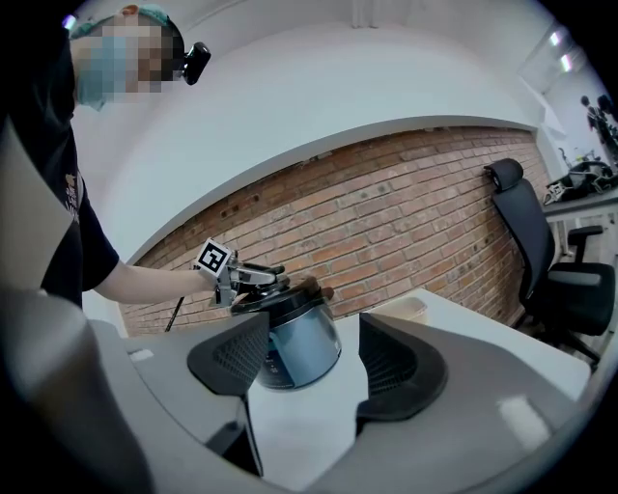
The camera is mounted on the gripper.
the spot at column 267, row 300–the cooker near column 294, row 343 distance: 102 mm
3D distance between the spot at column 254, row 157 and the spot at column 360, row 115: 441 mm
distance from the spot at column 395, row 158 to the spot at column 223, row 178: 740 mm
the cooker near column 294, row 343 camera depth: 254 mm
